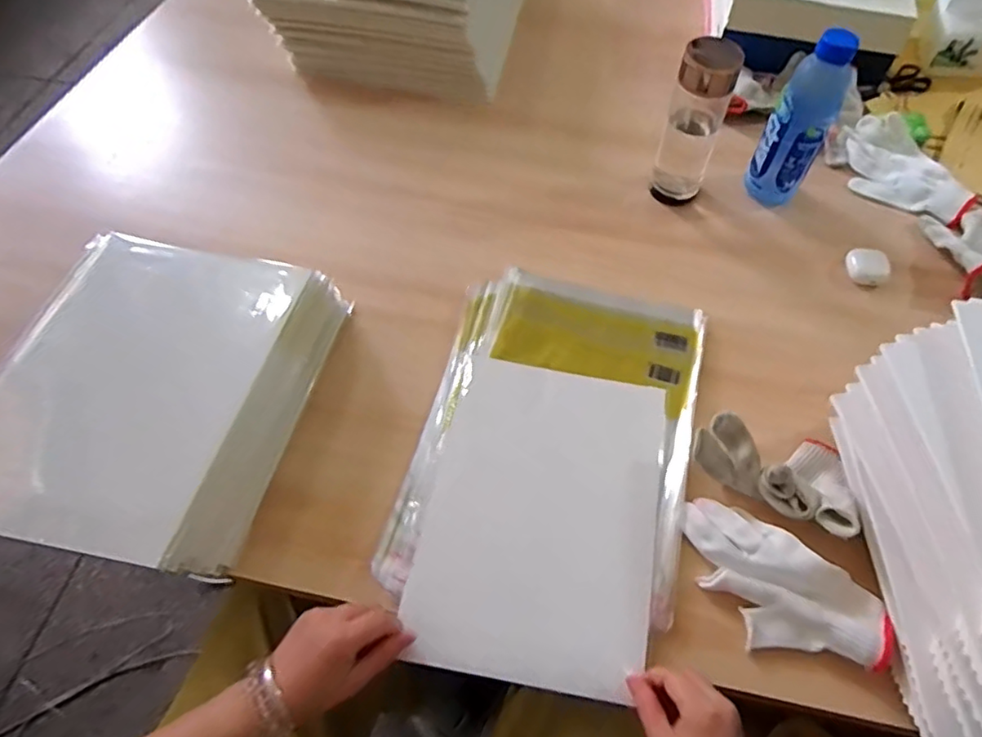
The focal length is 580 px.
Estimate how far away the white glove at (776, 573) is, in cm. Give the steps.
Edges: (683, 519), (889, 660)
Physical span: about 21.6 cm
Span in the image = sqrt((889 - 683)^2 + (660 - 519)^2) = 250 px
Depth = focal length * physical span / span in the image = 580 * 21.6 / 250 = 50.1 cm
